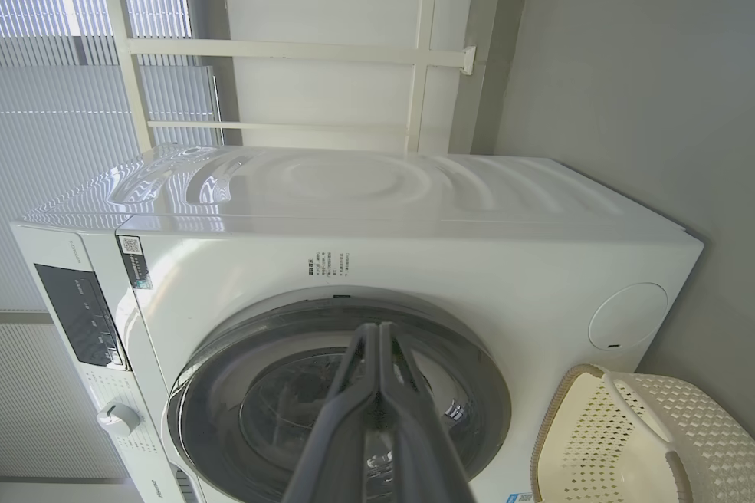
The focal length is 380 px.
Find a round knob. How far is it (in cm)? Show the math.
Position in the image: (118, 419)
Edges: (105, 405), (132, 432)
Size in the image = √((132 - 105)² + (432 - 405)²) = 38 px
True size ≈ 5.2 cm
Distance = focal length × true size / size in the image = 380 × 5.2 / 38 = 52.0 cm
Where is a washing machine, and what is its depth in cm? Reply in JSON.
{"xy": [413, 244], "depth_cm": 40.3}
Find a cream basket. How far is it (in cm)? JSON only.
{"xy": [643, 467], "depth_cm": 55.9}
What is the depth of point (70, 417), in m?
1.627
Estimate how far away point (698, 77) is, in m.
0.459
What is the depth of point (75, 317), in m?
0.424
